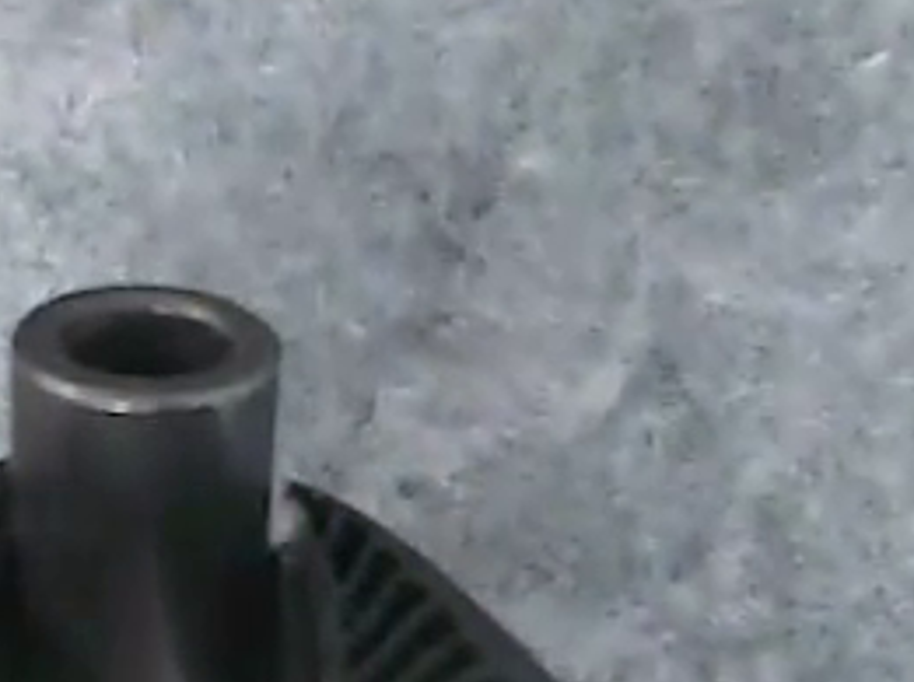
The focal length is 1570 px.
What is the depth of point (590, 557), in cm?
15.4
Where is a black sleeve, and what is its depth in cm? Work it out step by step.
Pixel: (138, 526)
Edge pixels: (15, 554), (278, 554)
Size in the image = 278 - 15 = 263 px
True size ≈ 2.0 cm
Depth = focal length × true size / size in the image = 1570 × 2.0 / 263 = 11.9 cm
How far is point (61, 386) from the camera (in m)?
0.110
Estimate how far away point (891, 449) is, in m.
0.158
